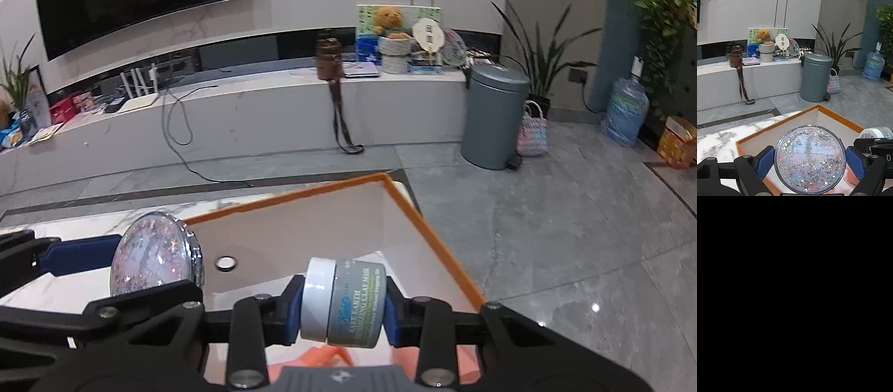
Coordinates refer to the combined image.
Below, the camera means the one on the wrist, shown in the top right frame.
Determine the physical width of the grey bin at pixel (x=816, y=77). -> 23.8 cm
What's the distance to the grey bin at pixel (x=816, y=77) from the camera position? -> 134.5 cm
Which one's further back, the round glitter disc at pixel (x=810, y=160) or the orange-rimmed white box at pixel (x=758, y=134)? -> The orange-rimmed white box
